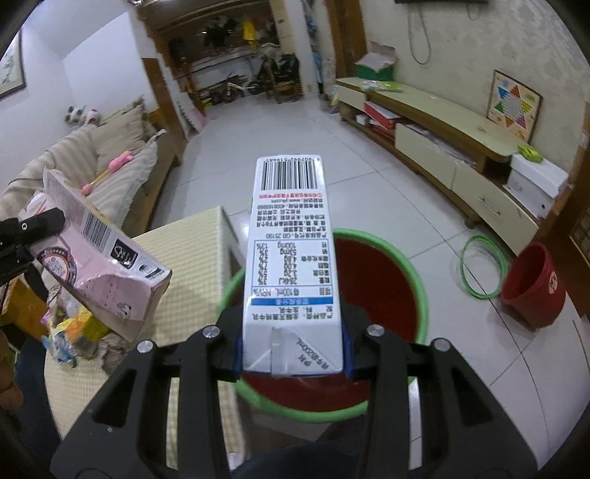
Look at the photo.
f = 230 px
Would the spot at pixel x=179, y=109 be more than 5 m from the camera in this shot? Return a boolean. false
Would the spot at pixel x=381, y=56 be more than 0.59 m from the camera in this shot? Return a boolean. true
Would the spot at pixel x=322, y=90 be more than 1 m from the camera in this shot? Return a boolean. true
